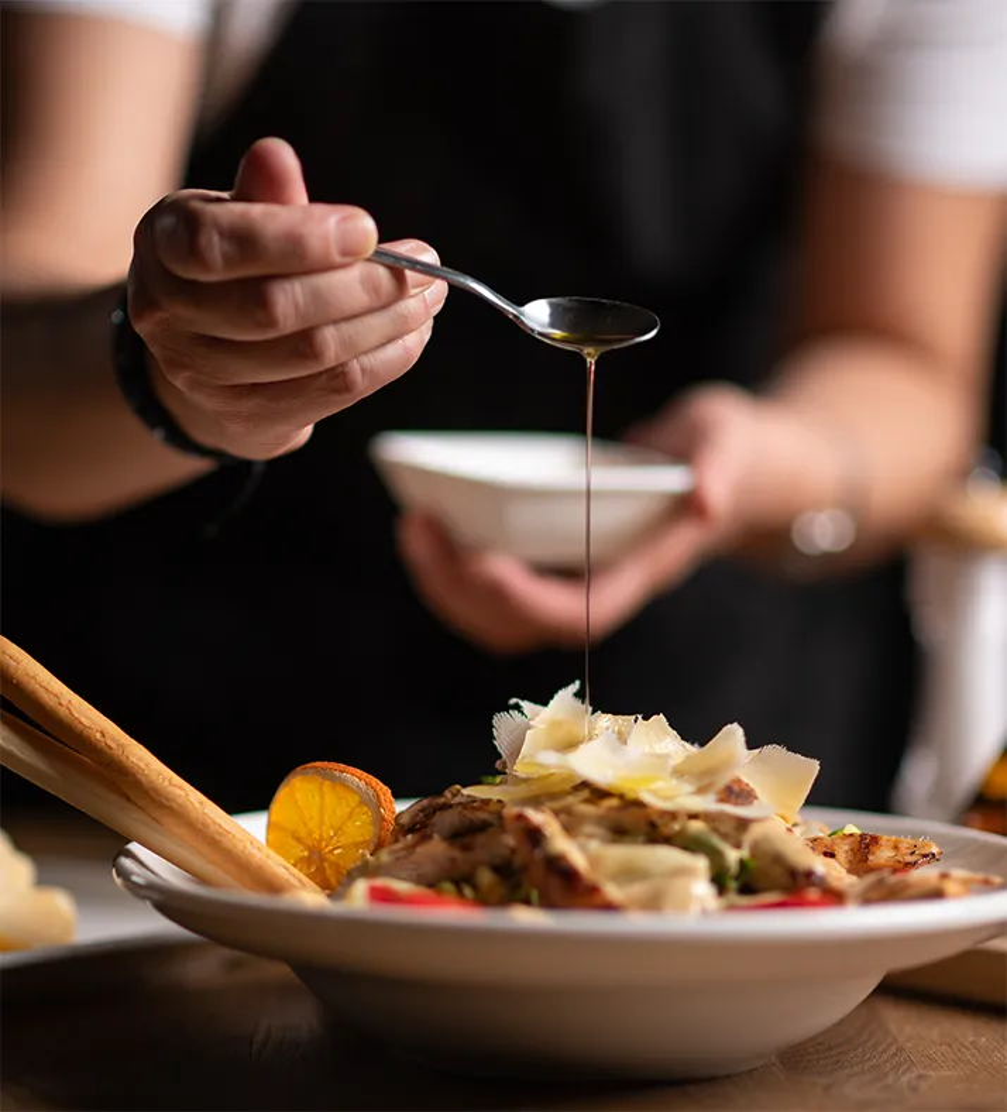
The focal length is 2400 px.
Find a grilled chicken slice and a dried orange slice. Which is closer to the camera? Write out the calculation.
Grilled chicken slice: pixel (442, 857), depth ≈ 62.8 cm
Dried orange slice: pixel (329, 820), depth ≈ 70.9 cm
Compare the depths: 62.8 < 70.9
Answer: grilled chicken slice
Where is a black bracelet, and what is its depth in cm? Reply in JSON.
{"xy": [145, 393], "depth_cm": 80.6}
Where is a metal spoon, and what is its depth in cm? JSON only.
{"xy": [552, 312], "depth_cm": 72.4}
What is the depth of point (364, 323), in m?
0.656
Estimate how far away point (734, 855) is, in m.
0.620
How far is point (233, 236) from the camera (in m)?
0.626
